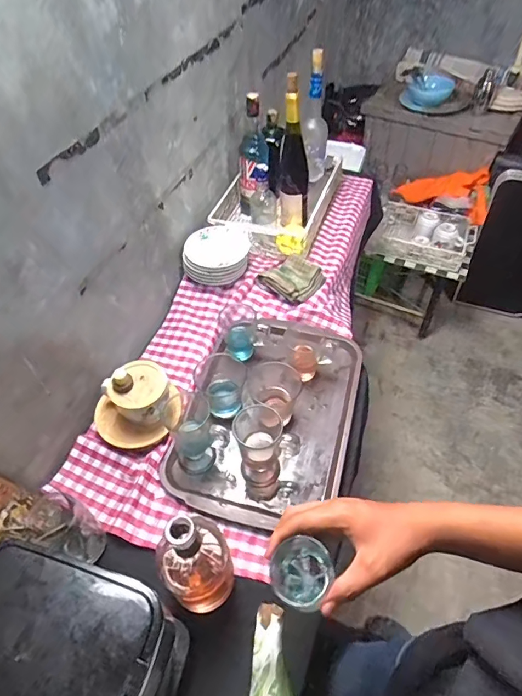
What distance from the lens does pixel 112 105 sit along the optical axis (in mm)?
688

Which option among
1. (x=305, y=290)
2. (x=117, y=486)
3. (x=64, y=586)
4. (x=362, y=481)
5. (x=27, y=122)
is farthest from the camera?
(x=362, y=481)

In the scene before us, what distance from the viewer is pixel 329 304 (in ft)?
3.250

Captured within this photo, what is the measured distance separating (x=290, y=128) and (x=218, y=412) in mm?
647

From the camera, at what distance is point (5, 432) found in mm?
645

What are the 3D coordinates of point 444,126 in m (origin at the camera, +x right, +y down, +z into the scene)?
(0.740, -0.890, 1.735)

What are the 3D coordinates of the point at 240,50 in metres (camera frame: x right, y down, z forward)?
(-0.050, -0.728, 1.053)

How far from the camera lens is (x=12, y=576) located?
0.417 meters

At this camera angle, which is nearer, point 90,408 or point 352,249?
point 90,408

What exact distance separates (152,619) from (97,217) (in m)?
0.597

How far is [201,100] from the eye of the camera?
95.3cm

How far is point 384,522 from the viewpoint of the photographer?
38.7 centimetres

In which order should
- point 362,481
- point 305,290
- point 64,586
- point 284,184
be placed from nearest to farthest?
point 64,586 → point 305,290 → point 284,184 → point 362,481

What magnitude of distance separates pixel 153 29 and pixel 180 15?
10.3 cm

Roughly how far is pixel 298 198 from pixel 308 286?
0.817 ft

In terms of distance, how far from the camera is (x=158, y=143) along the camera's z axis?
0.837 metres

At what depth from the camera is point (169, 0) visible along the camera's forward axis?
75.4 centimetres

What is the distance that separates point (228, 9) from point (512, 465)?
1.648m

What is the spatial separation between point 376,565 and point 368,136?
5.915ft

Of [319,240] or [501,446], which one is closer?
[319,240]

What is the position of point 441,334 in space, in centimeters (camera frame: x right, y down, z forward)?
(81.6, -6.3, 194.8)

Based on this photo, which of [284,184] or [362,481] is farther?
[362,481]

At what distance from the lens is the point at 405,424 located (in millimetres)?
1638
